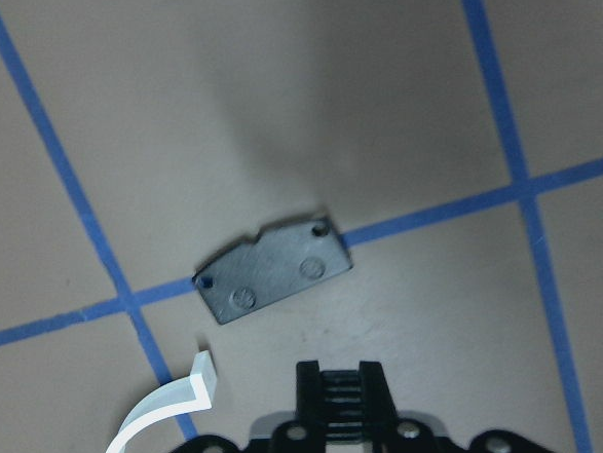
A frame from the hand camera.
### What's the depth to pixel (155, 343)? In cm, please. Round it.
27 cm, roughly.

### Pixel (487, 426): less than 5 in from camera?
No.

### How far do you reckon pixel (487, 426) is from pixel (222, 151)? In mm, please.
I get 226 mm.

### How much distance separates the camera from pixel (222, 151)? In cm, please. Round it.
Estimated at 24 cm.

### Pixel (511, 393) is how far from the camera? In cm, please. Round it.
28 cm or so.

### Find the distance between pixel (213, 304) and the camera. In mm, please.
The camera is 262 mm from pixel (213, 304).

